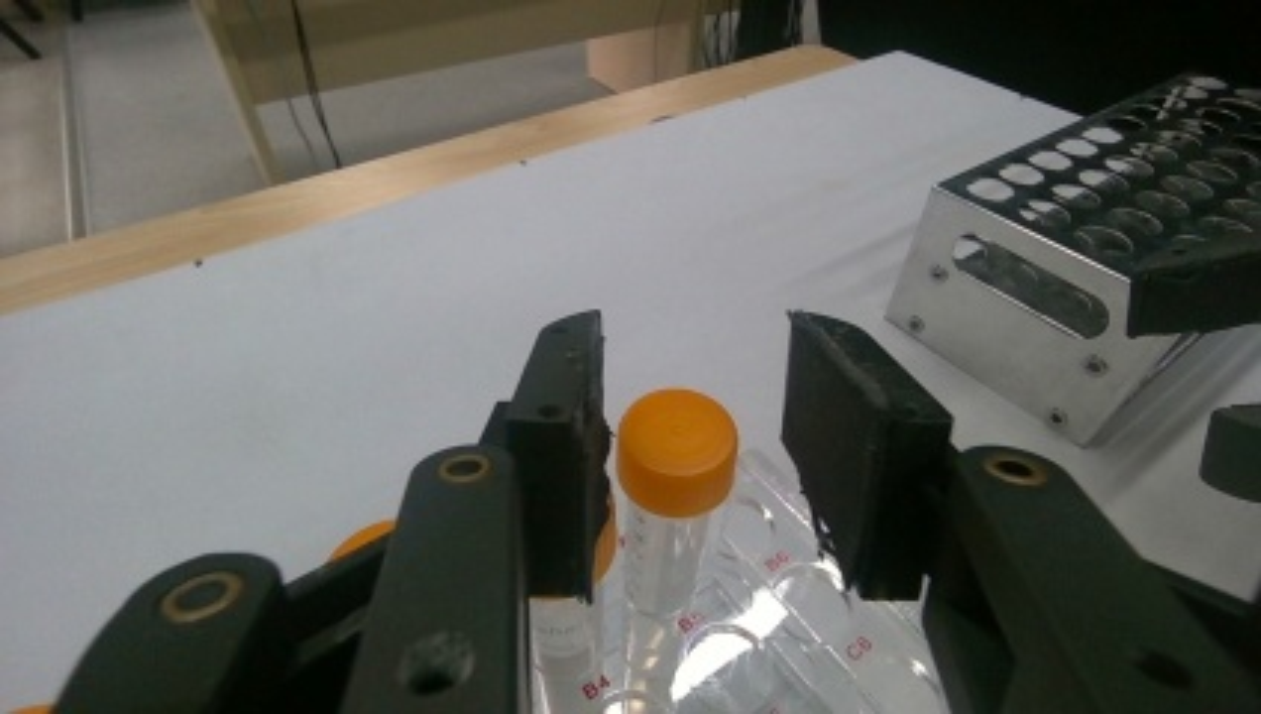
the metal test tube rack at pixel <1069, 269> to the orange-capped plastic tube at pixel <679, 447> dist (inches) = 8.2
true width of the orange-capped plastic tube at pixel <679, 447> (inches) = 0.8
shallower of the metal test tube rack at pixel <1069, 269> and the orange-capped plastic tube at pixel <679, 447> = orange-capped plastic tube
